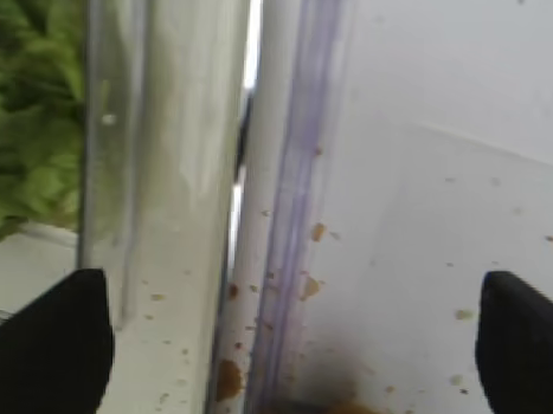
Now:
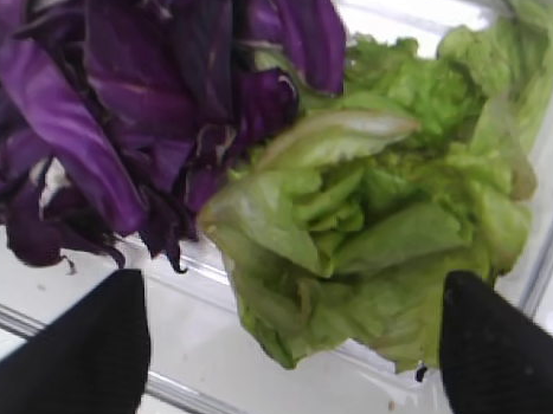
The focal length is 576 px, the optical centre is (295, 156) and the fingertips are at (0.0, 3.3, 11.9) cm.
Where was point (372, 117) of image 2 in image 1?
out of view
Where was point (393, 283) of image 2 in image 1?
[49, 165]
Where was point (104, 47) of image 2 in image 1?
out of view
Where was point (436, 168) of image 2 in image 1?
[25, 56]
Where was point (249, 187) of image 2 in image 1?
out of view
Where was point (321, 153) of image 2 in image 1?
out of view
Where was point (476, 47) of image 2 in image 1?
out of view
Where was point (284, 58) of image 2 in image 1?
out of view
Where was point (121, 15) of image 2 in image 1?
out of view
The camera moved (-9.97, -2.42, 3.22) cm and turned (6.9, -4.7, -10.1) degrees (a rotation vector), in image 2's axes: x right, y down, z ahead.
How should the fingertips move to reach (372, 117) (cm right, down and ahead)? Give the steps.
Match in image 1: out of view, so can't triangulate
Estimated depth ≈ 15.3 cm
Right of the camera = (x - centre x) * depth / focal length = (372 - 295) * 15.3 / 576 = 2.0 cm
Down from the camera = (y - centre y) * depth / focal length = (117 - 156) * 15.3 / 576 = -1.0 cm
From the fingertips = (right, down, depth) - fingertips = (2.0, -1.0, 15.3) - (0.0, 3.3, 11.9) = (2.0, -4.3, 3.4) cm
Would closing now pinch that exact spot? no
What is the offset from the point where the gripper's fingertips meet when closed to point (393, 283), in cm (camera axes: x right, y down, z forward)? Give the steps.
Match in image 1: (49, 165)
Lens distortion: small
With the camera's turn undone = (49, 165) rotated by (-6.9, 4.7, 10.1) degrees = (98, 195)
Parallax in x = 98 - 393 = -295 px
Pixels from centre = 98 - 295 = -197 px
Depth = (focal length * move right - pixels from centre * move ahead) / parallax = (576 * (-9.97) - (-197) * 3.22) / (-295) = (-5742.72 - (-634.34)) / (-295) = -5108.38 / (-295) = 17.3 cm
Right of the camera = (x - centre x) * depth / focal length = (393 - 295) * 17.3 / 576 = 2.9 cm
Down from the camera = (y - centre y) * depth / focal length = (283 - 156) * 17.3 / 576 = 3.8 cm
From the fingertips = (right, down, depth) - fingertips = (2.9, 3.8, 17.3) - (0.0, 3.3, 11.9) = (2.9, 0.5, 5.4) cm
Would closing now pinch that exact spot? no
